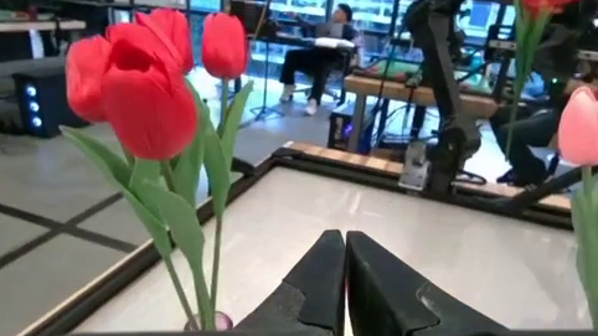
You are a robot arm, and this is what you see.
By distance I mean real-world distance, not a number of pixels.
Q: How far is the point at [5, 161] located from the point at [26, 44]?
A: They're about 1.0 m apart.
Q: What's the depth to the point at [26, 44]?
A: Close to 3.1 m.
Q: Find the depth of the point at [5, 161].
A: Roughly 2.7 m from the viewpoint.
